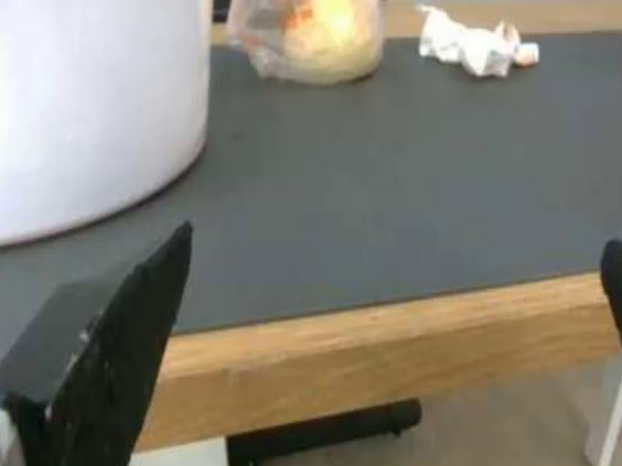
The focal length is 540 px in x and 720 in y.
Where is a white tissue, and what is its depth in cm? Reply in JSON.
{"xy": [488, 53], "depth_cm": 43.8}
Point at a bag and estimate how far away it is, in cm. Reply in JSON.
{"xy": [304, 17], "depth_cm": 40.0}
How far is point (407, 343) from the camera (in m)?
0.185
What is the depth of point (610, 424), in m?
1.198
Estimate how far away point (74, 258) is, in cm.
20.9
